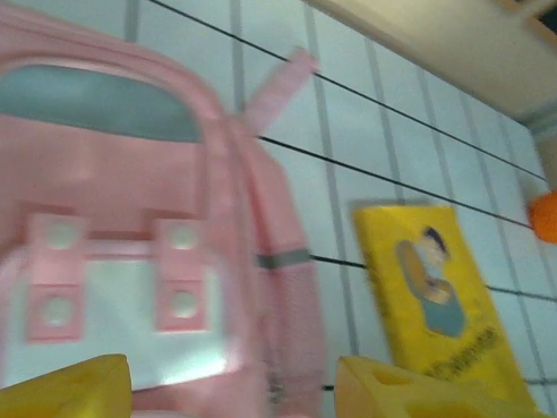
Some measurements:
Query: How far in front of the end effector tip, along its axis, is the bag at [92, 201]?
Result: Still 0.124 m.
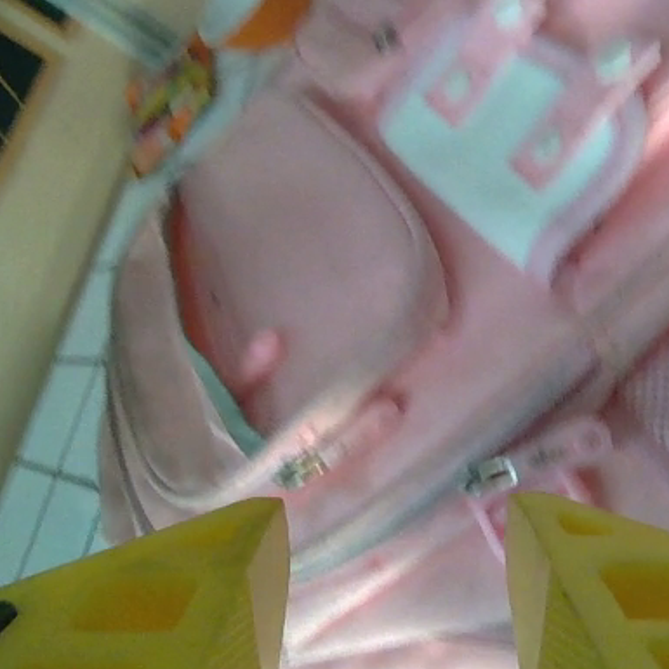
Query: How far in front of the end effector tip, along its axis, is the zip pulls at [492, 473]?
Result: Still 0.094 m.
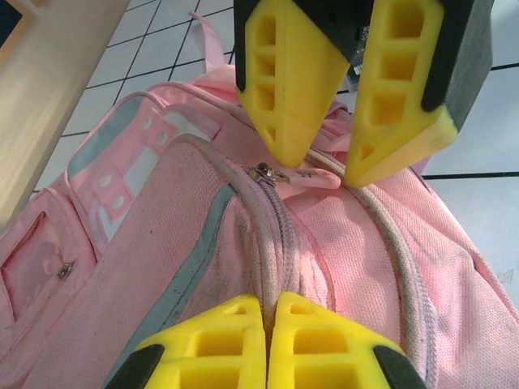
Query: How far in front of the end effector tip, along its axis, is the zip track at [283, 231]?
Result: Still 0.022 m.
